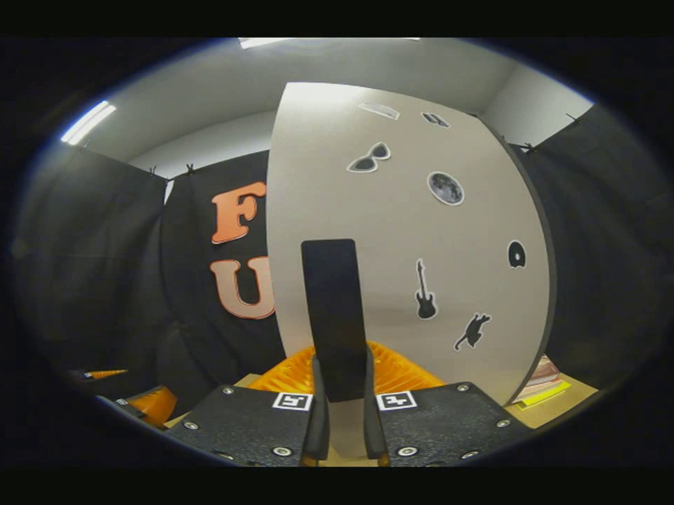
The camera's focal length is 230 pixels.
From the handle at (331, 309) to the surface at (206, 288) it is 84 cm.
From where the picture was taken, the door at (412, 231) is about 19 cm away.
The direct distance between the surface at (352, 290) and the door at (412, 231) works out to 9 cm.
